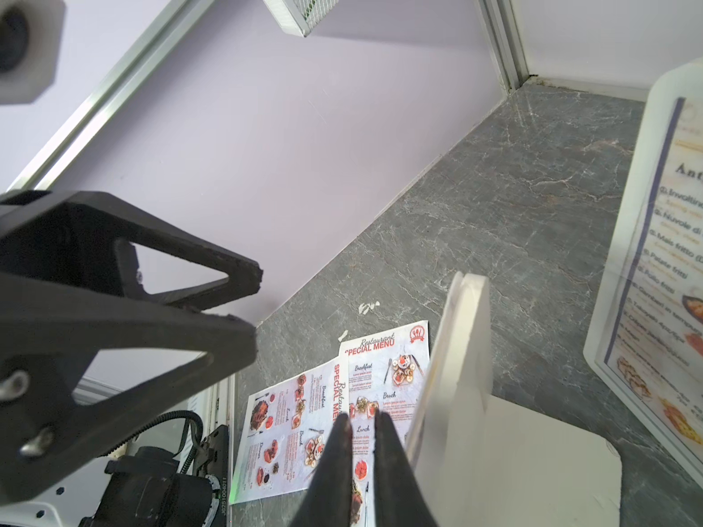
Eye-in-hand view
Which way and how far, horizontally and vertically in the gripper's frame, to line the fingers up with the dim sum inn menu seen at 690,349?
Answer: Move 170 millimeters right and 20 millimeters down.
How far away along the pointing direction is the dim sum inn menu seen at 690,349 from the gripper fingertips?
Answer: Around 59 millimeters to go.
